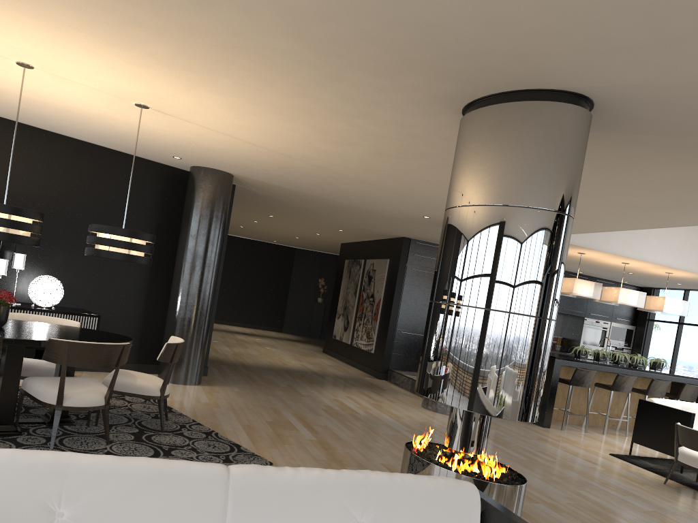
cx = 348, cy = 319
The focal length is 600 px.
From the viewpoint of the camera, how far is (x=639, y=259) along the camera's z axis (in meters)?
9.25

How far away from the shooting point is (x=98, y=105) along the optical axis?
532cm

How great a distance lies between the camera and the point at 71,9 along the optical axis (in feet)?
10.9

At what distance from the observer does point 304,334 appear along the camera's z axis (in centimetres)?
1913

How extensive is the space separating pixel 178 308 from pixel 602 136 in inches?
210

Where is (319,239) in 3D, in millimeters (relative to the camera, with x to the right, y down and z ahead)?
(-729, -1962, 14791)

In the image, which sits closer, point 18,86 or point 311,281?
point 18,86

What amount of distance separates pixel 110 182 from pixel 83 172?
0.32 m

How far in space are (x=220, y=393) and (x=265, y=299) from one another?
11541mm

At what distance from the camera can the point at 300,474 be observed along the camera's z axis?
207cm

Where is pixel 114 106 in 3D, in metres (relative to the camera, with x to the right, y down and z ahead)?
(-2.05, -1.86, 5.25)

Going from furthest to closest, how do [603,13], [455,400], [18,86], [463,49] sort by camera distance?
[18,86] > [455,400] > [463,49] > [603,13]

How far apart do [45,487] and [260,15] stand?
94.4 inches

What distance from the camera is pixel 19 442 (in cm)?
428

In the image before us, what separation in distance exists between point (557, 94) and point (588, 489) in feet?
12.7

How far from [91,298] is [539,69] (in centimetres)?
603

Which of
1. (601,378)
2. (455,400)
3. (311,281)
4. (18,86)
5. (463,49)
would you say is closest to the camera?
(463,49)

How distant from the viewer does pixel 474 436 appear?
3.63 meters

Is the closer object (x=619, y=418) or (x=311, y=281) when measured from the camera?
(x=619, y=418)

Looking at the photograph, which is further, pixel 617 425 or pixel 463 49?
pixel 617 425

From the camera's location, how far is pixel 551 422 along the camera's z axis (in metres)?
9.57

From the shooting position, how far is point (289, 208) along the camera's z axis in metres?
9.96

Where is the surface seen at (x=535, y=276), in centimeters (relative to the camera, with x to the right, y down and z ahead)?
(103, -23, 333)
